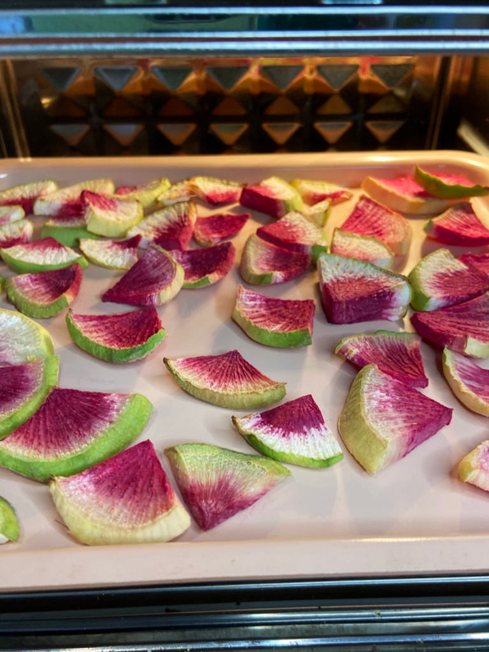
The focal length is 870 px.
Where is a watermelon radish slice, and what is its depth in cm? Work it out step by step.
Position in the image: (121, 500)
Edge pixels: (53, 499), (180, 502)
Apparent size = sqrt((180 - 53)^2 + (502 - 499)^2) = 127 px
True size ≈ 4.7 cm
Depth = focal length * true size / apparent size = 870 * 4.7 / 127 = 32.2 cm
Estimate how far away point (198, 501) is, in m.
0.329
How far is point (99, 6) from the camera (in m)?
0.322
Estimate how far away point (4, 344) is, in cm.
39.5
